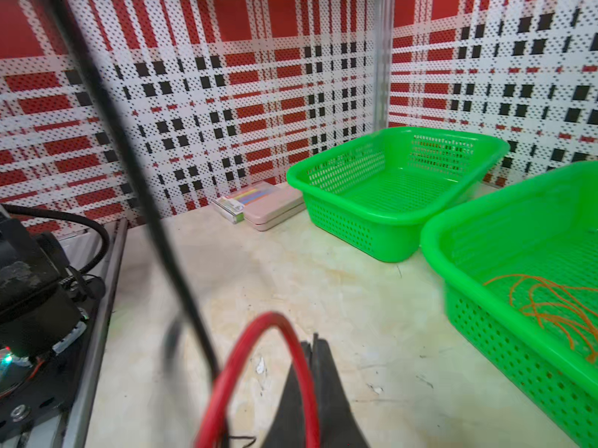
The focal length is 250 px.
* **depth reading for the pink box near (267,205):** 48.7 cm
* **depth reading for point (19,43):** 41.8 cm
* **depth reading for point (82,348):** 30.1 cm
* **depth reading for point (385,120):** 78.1 cm
